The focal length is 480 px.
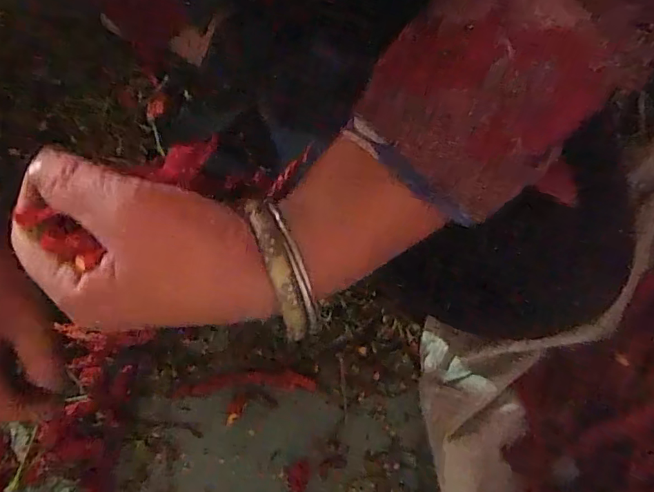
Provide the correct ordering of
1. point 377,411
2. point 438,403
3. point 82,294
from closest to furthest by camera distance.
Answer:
point 82,294
point 438,403
point 377,411

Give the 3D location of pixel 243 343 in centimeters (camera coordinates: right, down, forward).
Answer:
(-6.0, 6.9, 34.3)

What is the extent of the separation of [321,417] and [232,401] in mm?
64

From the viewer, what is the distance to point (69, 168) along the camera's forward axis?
0.19 m

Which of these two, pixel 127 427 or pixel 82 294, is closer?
pixel 82 294

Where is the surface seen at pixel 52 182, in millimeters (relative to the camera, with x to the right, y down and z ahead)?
(-109, -25, 190)

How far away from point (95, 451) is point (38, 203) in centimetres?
19.9

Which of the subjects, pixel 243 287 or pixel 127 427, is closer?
pixel 243 287

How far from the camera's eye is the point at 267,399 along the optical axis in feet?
1.09

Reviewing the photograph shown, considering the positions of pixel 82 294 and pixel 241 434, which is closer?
pixel 82 294

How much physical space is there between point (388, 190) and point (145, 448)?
24.8 centimetres

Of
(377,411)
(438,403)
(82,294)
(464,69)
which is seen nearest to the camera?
(82,294)

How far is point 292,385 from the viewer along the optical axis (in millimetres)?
333

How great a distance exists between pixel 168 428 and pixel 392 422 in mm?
154

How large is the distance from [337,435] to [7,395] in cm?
19.7

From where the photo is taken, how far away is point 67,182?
0.613 ft

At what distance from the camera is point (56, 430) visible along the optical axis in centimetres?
32.2

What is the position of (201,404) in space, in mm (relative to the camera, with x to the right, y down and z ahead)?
(-88, 111, 335)

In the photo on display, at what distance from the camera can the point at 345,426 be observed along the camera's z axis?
12.85 inches

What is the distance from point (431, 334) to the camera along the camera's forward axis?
33.7cm

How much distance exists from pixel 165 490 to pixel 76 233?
207 mm

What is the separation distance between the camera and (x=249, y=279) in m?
0.19

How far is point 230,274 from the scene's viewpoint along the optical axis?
192mm
